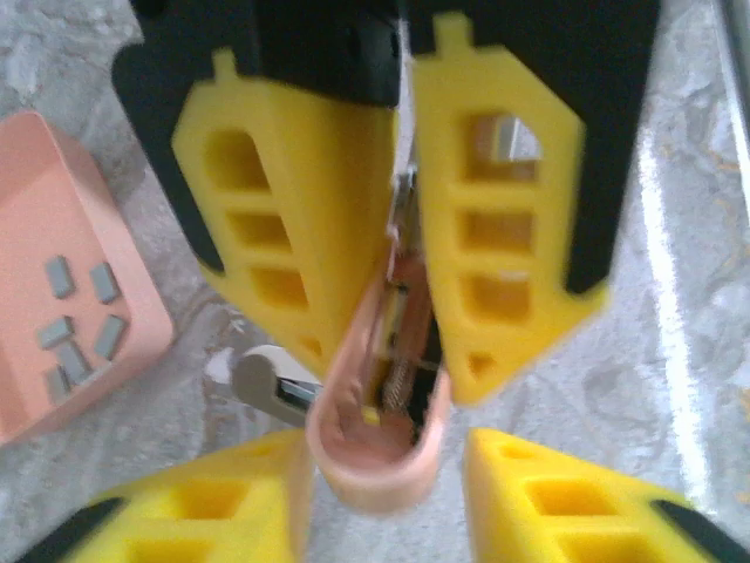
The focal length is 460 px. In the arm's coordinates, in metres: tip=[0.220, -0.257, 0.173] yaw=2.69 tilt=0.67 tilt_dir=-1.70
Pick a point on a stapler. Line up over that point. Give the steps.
Stapler: at (373, 479)
Where the gripper would land: (387, 455)
Error right in the image: about 0.004 m
Error up in the image: about 0.001 m
Image right, in the arm's axes = (cos(yaw), sin(yaw)) = (cos(2.69), sin(2.69)) = (-0.900, 0.436)
Image up, in the arm's axes = (-sin(yaw), cos(yaw)) = (-0.436, -0.900)
Move = error right * image right + error up * image up = 0.004 * (-0.900, 0.436) + 0.001 * (-0.436, -0.900) = (-0.004, 0.001) m
Target = tip + move = (0.220, -0.257) + (-0.004, 0.001) = (0.216, -0.256) m
Distance to move = sqrt((-0.004)^2 + 0.001^2) = 0.004 m
Lined up before moving (within 0.02 m)? 0.004 < 0.02, so yes
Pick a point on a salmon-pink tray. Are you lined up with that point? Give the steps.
Salmon-pink tray: at (35, 198)
Where the gripper would land: (387, 455)
Error right in the image: about -0.293 m
Error up in the image: about 0.135 m
Image right, in the arm's axes = (cos(yaw), sin(yaw)) = (cos(2.69), sin(2.69)) = (-0.900, 0.436)
Image up, in the arm's axes = (-sin(yaw), cos(yaw)) = (-0.436, -0.900)
Move = error right * image right + error up * image up = -0.293 * (-0.900, 0.436) + 0.135 * (-0.436, -0.900) = (0.205, -0.249) m
Target = tip + move = (0.220, -0.257) + (0.205, -0.249) = (0.425, -0.506) m
Distance to move = sqrt(0.205^2 + (-0.249)^2) = 0.323 m
Lined up (within 0.02 m)? 0.323 >= 0.02, so no
